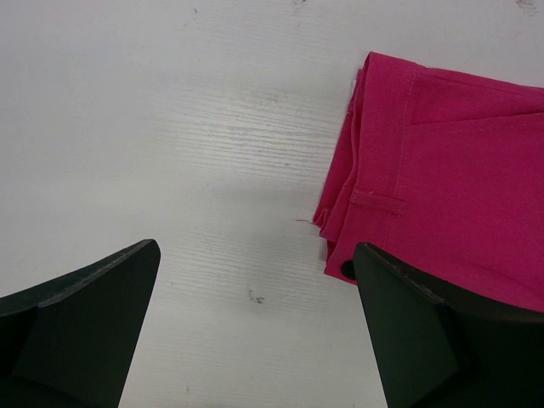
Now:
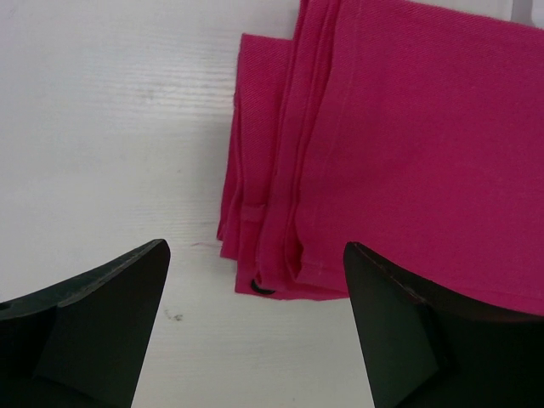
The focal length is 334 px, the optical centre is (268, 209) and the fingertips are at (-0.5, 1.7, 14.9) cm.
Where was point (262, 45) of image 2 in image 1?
[384, 62]
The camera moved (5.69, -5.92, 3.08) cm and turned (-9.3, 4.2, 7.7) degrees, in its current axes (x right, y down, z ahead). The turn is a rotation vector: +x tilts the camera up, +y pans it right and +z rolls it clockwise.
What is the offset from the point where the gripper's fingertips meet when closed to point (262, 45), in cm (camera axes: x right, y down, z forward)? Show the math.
Match in image 1: (384, 62)
Lens distortion: small
Without the rotation = (384, 62) rotated by (9.3, -4.2, -7.7) degrees = (341, -18)
Parallax in x = 341 - 262 = 79 px
Pixels from centre = 341 - 268 = 73 px
Depth = (focal length * move right - pixels from centre * move ahead) / parallax = (334 * 5.69 - 73 * 3.08) / 79 = (1900.46 - 224.84) / 79 = 1675.62 / 79 = 21.2 cm
Right of the camera = (x - centre x) * depth / focal length = (262 - 268) * 21.2 / 334 = -0.4 cm
Down from the camera = (y - centre y) * depth / focal length = (45 - 209) * 21.2 / 334 = -10.4 cm
From the fingertips = (right, down, depth) - fingertips = (-0.4, -10.4, 21.2) - (-0.5, 1.7, 14.9) = (0.1, -12.1, 6.3) cm
If I closed now, would that point be between the fingertips? no
